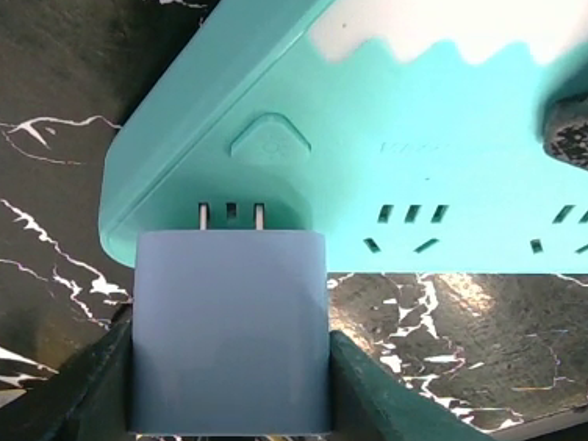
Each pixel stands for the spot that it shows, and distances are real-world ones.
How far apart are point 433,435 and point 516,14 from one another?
0.215ft

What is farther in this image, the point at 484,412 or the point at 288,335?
the point at 484,412

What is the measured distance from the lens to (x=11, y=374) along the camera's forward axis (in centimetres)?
25.0

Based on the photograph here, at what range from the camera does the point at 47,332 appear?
0.230m

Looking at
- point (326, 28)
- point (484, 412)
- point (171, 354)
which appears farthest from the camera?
point (484, 412)

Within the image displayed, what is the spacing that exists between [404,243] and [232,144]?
5.5cm

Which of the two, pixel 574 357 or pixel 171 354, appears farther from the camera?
pixel 574 357

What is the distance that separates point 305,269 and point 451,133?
40mm

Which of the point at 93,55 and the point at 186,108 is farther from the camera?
the point at 93,55

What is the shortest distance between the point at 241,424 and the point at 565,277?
150mm

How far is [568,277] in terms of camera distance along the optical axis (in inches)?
8.71

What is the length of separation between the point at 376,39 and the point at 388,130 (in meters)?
0.023

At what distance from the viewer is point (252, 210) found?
0.141 m

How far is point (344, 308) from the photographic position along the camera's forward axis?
0.228 meters

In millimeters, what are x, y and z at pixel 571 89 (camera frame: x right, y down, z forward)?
(49, -23, 113)

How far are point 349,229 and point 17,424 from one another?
0.091m

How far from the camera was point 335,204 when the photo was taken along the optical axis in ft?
0.458

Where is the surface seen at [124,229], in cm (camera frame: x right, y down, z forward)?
(-4.1, 0.2, 14.6)

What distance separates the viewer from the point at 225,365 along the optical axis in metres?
0.120

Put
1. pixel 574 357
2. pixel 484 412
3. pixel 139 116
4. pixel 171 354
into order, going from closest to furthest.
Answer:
1. pixel 171 354
2. pixel 139 116
3. pixel 574 357
4. pixel 484 412

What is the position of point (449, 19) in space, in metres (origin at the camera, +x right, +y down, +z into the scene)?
(0.024, -0.032, 0.100)

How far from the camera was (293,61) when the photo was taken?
10.6cm

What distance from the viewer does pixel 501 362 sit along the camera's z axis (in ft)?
0.850
